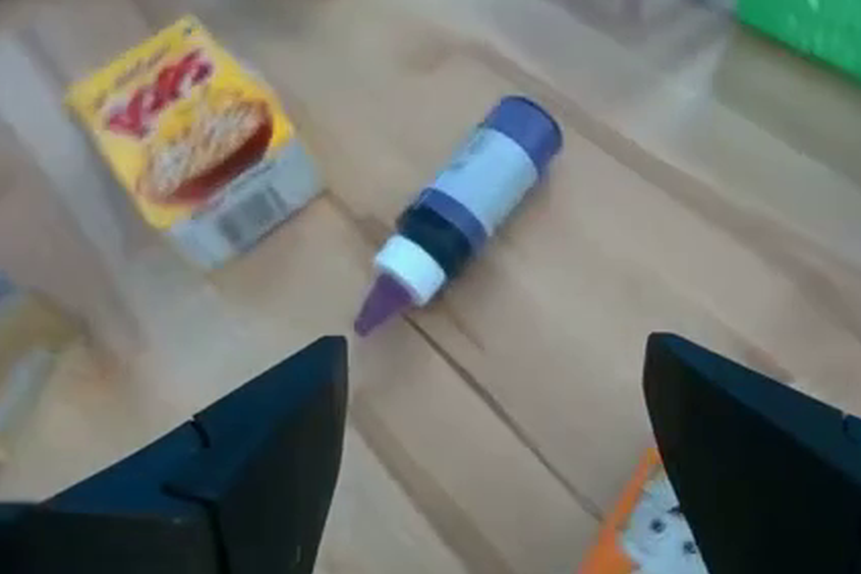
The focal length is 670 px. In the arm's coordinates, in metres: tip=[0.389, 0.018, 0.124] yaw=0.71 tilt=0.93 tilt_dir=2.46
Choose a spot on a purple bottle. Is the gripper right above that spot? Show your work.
Purple bottle: at (467, 216)
Where the gripper would land: (575, 520)
Offset right in the image ~ -0.029 m
Offset up in the image ~ 0.108 m
Image right, in the arm's axes = (cos(yaw), sin(yaw)) = (cos(0.71), sin(0.71)) = (0.758, 0.652)
Image up, in the arm's axes = (-sin(yaw), cos(yaw)) = (-0.652, 0.758)
Move = offset right * image right + offset up * image up = -0.029 * (0.758, 0.652) + 0.108 * (-0.652, 0.758) = (-0.092, 0.063) m
Target = tip + move = (0.389, 0.018) + (-0.092, 0.063) = (0.297, 0.081) m
Distance to move = sqrt((-0.092)**2 + 0.063**2) = 0.112 m
Lined up (within 0.02 m)? 0.112 >= 0.02, so no
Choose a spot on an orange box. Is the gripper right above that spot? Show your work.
Orange box: at (640, 562)
Where the gripper would land: (575, 520)
Offset right in the image ~ 0.018 m
Offset up in the image ~ -0.018 m
Image right, in the arm's axes = (cos(yaw), sin(yaw)) = (cos(0.71), sin(0.71)) = (0.758, 0.652)
Image up, in the arm's axes = (-sin(yaw), cos(yaw)) = (-0.652, 0.758)
Move = offset right * image right + offset up * image up = 0.018 * (0.758, 0.652) + (-0.018) * (-0.652, 0.758) = (0.025, -0.002) m
Target = tip + move = (0.389, 0.018) + (0.025, -0.002) = (0.414, 0.016) m
Distance to move = sqrt(0.025**2 + (-0.002)**2) = 0.025 m
Lined up (within 0.02 m)? 0.025 >= 0.02, so no
